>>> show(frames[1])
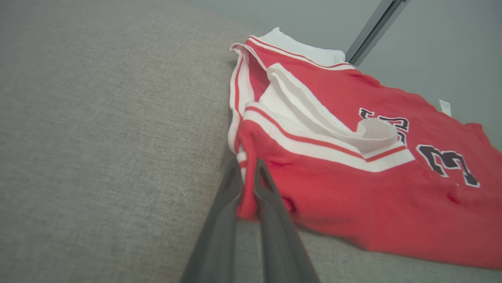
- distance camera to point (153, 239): 9cm
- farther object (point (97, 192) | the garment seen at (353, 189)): the garment seen at (353, 189)
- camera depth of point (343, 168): 13cm
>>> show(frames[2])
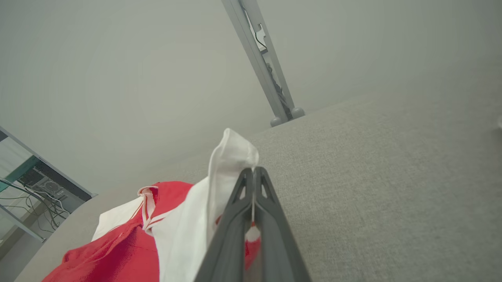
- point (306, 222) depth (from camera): 17cm
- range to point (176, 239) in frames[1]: 10cm
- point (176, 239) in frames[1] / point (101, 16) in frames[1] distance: 24cm
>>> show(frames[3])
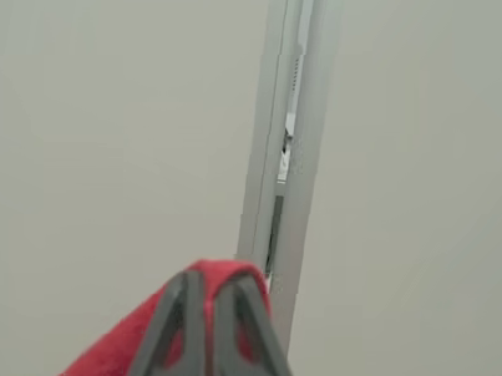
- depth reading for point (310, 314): 70cm
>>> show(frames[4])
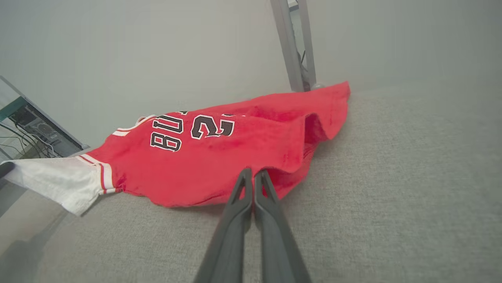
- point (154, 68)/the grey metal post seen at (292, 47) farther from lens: point (154, 68)
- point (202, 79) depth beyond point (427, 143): 40cm
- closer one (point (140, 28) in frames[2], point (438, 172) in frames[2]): point (438, 172) in frames[2]
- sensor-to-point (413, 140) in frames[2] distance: 19cm
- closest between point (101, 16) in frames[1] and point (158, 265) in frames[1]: point (158, 265) in frames[1]
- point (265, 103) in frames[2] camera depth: 61cm
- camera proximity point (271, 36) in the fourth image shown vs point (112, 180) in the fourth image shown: point (112, 180) in the fourth image shown
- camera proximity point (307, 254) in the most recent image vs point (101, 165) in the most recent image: point (307, 254) in the most recent image
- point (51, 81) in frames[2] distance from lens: 59cm
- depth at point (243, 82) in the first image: 18cm
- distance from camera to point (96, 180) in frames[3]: 72cm
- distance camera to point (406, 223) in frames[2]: 14cm
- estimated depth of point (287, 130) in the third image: 70cm
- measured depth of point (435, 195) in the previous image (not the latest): 68cm
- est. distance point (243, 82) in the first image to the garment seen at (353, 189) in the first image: 12cm
